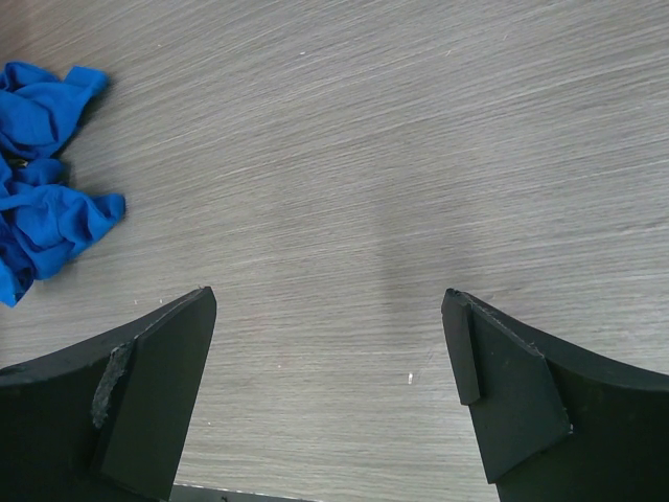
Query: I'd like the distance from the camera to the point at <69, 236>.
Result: Maybe 40.5 cm.
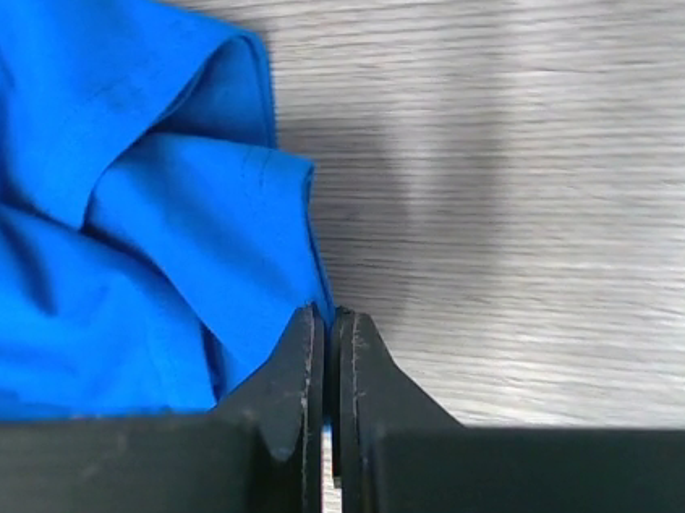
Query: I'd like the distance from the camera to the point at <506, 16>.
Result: Maybe 16.5 cm.
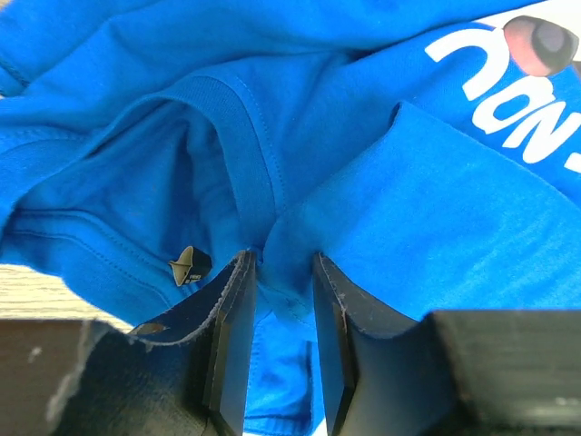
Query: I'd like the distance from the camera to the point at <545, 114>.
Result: Maybe 14.2 cm.
